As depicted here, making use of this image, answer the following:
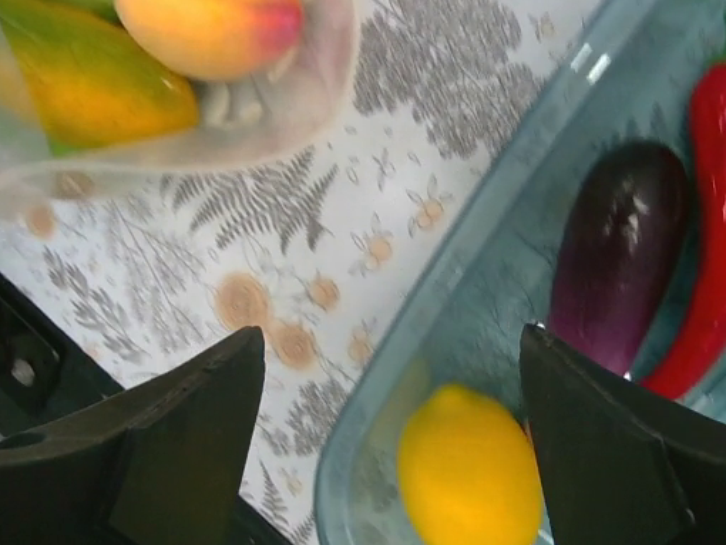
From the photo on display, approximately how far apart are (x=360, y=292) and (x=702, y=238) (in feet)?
0.553

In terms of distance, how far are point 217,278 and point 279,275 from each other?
45 mm

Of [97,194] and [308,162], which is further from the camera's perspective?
[97,194]

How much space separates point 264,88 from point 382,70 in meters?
0.071

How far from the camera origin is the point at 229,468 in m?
0.122

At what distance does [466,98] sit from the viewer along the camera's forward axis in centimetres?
26.7

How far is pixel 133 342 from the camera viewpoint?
38.7 centimetres

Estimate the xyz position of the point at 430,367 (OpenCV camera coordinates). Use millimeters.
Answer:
(37, 51, 300)

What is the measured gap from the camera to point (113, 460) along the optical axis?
7.4 centimetres

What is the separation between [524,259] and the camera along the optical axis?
0.269 meters

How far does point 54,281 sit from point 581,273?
1.183 ft

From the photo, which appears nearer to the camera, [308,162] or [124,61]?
[124,61]

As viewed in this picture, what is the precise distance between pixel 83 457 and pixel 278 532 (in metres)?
0.331

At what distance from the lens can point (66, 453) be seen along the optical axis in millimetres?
69

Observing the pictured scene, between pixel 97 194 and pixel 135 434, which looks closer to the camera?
pixel 135 434

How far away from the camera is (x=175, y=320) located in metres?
0.368

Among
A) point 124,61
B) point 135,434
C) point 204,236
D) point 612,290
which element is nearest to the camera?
point 135,434

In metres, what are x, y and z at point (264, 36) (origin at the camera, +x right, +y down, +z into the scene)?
(-0.041, -0.099, 0.234)

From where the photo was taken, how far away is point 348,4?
28.4 cm

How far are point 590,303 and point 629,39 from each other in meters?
0.117

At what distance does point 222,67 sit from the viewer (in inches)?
9.57

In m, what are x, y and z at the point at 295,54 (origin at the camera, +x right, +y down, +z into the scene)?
(-0.036, -0.117, 0.300)

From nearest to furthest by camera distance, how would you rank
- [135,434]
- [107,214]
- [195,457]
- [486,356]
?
[135,434], [195,457], [486,356], [107,214]
